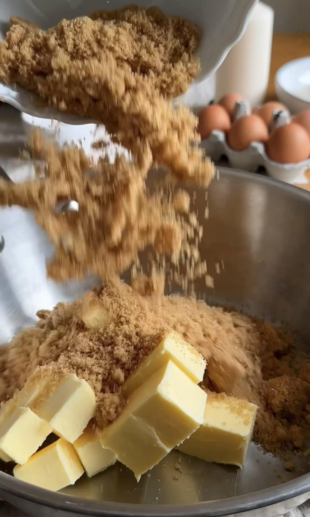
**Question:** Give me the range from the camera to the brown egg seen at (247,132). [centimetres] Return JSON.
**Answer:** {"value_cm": 77.3}

